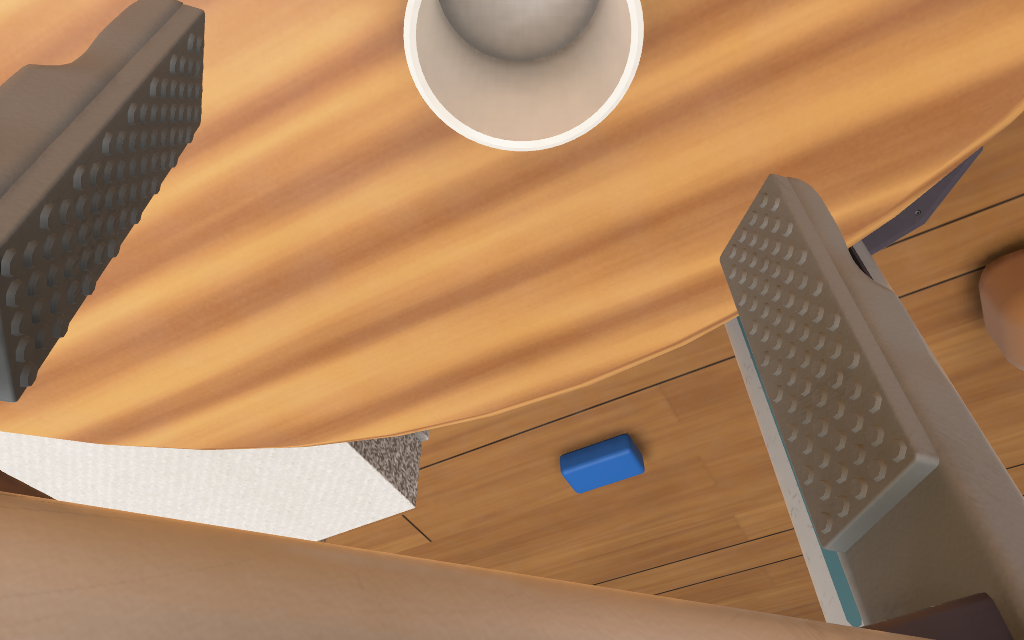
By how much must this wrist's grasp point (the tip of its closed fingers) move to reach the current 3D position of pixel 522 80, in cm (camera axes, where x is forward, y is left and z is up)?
(17.1, -0.8, 6.7)

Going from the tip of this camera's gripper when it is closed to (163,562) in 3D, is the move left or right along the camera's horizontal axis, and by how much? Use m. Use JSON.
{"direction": "left", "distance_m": 0.017}

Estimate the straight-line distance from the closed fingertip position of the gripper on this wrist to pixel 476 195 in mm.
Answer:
238

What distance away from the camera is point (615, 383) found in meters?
1.65

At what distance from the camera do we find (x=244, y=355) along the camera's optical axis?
0.45m

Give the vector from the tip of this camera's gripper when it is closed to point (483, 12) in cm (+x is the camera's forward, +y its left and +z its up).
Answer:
(17.1, 0.8, 9.6)

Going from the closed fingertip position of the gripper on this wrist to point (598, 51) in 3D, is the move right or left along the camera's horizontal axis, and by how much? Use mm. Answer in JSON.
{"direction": "right", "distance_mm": 37}

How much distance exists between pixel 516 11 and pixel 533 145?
0.243 ft

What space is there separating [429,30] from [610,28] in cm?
6.8

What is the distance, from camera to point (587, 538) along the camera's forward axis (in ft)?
6.70

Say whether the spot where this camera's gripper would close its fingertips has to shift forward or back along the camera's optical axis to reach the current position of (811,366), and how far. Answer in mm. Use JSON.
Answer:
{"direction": "back", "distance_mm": 24}

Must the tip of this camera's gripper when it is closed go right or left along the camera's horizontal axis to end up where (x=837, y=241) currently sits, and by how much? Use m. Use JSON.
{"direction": "right", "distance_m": 0.060}

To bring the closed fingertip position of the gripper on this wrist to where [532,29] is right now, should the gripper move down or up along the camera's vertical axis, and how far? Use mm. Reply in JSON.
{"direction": "up", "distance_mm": 90}

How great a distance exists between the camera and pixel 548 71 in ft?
1.03

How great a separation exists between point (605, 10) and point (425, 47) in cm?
7.7

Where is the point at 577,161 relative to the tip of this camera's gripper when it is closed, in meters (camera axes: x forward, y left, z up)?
(0.224, -0.035, 0.045)

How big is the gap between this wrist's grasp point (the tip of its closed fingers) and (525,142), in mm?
139

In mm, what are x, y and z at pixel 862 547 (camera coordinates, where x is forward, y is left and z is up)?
(104, -48, -31)

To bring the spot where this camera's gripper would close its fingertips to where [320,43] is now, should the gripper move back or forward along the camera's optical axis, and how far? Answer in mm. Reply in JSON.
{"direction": "forward", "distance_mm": 185}

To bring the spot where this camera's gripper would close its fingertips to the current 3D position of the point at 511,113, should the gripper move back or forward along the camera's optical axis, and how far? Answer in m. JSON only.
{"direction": "forward", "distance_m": 0.150}
